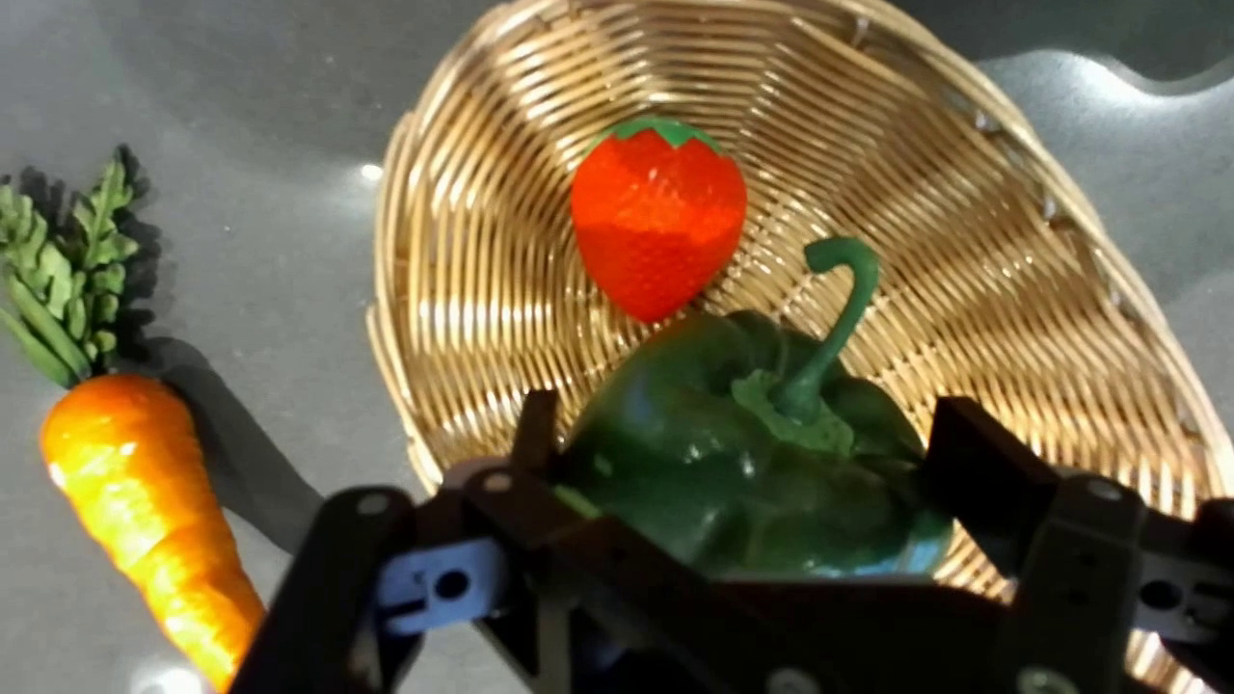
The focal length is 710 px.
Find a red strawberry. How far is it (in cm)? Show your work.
Pixel: (658, 216)
Edge pixels: (590, 276), (715, 151)
Apparent size = sqrt((715 - 590)**2 + (276 - 151)**2) = 177 px
Real size ~ 4.4 cm
Depth = focal length * real size / apparent size = 710 * 4.4 / 177 = 17.6 cm
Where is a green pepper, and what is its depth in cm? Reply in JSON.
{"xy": [733, 471], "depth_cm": 13.5}
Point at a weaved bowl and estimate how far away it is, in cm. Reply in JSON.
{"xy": [463, 252], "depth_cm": 18.7}
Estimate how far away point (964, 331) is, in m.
0.189
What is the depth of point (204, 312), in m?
0.239
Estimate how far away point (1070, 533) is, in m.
0.098
